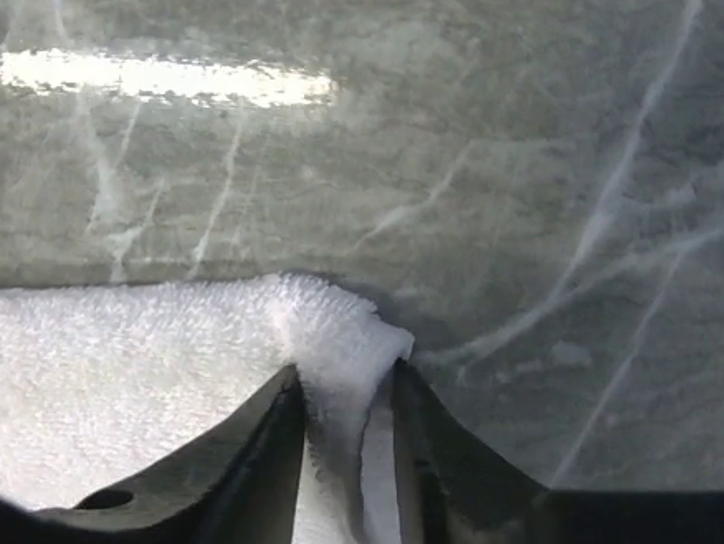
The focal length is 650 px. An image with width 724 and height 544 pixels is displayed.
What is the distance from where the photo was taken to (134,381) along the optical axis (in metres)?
0.159

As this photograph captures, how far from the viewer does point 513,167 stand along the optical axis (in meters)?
0.137

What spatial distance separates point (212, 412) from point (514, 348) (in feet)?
0.245

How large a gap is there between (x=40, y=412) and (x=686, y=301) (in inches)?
6.16

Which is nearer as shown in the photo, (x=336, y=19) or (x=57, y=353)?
(x=336, y=19)

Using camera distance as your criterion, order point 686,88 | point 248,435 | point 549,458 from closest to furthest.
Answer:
point 248,435 < point 686,88 < point 549,458

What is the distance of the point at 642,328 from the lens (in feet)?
0.462

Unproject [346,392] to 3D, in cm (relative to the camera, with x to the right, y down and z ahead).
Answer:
(-0.4, 2.8, 14.9)

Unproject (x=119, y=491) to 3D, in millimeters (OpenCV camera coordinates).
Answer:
(-29, 27, 78)

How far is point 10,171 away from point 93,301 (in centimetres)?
3.5

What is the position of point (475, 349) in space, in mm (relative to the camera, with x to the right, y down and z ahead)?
(26, 18, 147)

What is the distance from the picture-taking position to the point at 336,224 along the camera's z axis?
14.4cm

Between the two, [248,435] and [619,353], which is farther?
[619,353]

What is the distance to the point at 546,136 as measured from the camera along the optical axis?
5.30 inches

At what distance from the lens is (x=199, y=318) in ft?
0.498

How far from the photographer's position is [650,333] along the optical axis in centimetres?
14.1

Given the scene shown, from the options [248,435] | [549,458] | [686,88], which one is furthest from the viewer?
[549,458]

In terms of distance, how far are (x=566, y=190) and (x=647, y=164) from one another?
0.017 metres

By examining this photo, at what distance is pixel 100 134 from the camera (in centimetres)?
14.6

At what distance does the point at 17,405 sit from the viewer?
164mm

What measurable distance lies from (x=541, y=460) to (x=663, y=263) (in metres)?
0.053

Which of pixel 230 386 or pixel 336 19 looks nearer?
pixel 336 19

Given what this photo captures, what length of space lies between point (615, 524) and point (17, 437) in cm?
17.1
